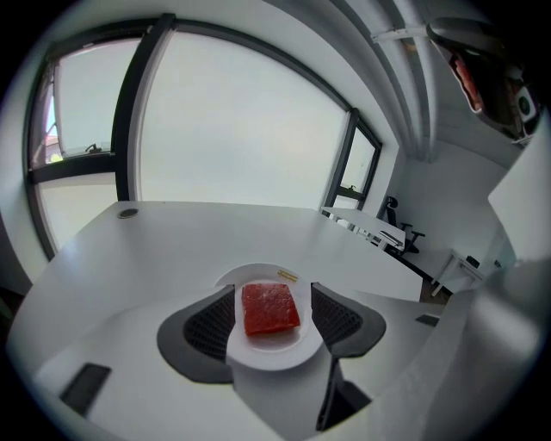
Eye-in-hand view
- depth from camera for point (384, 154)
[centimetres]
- 143.1 centimetres
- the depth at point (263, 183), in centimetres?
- 91.6 centimetres
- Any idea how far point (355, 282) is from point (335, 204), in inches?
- 54.2 inches
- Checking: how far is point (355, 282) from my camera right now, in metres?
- 0.244 metres
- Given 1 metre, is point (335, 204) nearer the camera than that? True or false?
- false
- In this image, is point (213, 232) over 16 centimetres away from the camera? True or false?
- true
